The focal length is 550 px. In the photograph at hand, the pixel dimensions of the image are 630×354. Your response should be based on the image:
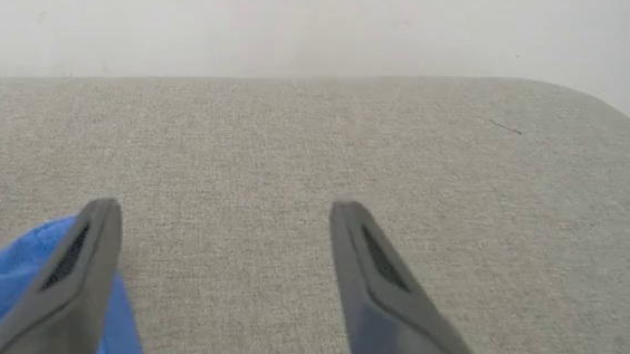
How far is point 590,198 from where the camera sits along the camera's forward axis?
0.324m

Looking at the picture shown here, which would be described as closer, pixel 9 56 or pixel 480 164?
pixel 480 164

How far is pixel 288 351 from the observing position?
0.685ft

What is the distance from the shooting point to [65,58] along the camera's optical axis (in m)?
0.488

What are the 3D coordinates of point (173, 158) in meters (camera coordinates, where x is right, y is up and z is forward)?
(-0.078, 0.010, 0.293)

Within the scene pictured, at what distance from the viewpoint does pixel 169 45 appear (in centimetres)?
49.8

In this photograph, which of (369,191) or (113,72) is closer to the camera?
(369,191)

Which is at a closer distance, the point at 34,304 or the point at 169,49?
the point at 34,304

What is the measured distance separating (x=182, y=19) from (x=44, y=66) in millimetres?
143

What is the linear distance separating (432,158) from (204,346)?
183 millimetres

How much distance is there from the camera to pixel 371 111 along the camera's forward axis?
14.65 inches

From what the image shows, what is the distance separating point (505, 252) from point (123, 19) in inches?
14.71

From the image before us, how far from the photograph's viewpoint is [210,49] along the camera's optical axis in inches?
20.00

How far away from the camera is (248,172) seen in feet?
0.953

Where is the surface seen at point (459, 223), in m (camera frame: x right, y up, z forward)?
(0.069, -0.023, 0.285)

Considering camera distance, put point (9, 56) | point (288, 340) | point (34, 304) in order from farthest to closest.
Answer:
1. point (9, 56)
2. point (288, 340)
3. point (34, 304)

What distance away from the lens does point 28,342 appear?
7.0 cm

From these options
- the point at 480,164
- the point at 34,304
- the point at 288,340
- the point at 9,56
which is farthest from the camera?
the point at 9,56

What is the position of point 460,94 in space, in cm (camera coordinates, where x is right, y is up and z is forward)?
(10.2, 5.9, 41.1)

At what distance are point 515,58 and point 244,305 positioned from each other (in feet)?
1.471

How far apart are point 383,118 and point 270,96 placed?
0.075 m

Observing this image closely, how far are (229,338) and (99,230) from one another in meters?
0.126

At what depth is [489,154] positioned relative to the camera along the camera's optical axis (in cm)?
34.3
